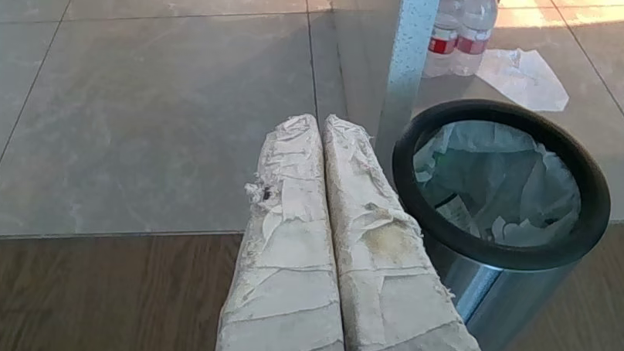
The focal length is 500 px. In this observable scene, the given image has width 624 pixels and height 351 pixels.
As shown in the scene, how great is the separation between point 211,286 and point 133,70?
56.4 centimetres

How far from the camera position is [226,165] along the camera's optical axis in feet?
3.04

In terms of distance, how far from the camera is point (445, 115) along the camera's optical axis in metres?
0.56

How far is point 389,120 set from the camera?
2.188 feet

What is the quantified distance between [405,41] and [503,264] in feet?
0.86

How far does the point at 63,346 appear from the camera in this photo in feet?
2.35

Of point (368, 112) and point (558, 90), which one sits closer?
point (368, 112)

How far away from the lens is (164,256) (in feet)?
2.66

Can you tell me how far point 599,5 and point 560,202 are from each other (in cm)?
101.8

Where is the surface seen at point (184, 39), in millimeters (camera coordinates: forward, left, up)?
(1155, 305, 323)

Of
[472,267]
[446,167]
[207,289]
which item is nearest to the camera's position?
[472,267]

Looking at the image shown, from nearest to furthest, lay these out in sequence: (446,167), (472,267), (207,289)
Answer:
(472,267) → (446,167) → (207,289)

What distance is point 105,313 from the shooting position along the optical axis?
74.9 cm

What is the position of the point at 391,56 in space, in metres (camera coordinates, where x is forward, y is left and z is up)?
(0.580, -0.091, 0.138)

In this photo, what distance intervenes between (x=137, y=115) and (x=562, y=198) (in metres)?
0.79

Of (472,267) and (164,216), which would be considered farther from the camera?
(164,216)

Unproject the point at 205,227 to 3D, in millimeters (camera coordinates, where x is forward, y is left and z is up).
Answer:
(845, 185, -89)

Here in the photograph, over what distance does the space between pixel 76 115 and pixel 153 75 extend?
0.613 feet

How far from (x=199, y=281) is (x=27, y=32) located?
0.83m

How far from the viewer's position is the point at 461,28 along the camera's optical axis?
1.03 meters

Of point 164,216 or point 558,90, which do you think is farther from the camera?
point 558,90

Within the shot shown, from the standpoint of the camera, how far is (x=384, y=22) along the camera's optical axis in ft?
1.99

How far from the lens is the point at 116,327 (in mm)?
736
